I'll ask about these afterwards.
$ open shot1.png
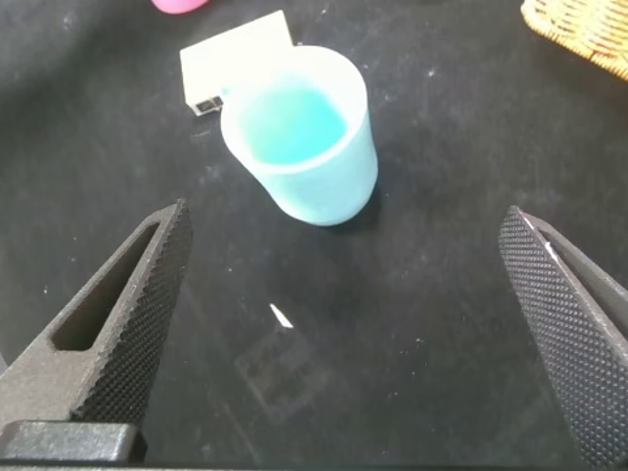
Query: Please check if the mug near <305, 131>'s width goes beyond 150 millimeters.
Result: no
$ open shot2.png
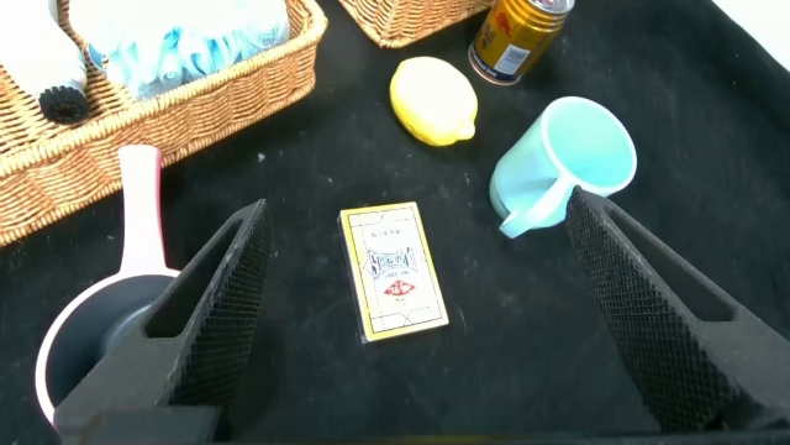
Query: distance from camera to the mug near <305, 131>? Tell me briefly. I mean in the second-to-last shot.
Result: Looks like 273 millimeters.
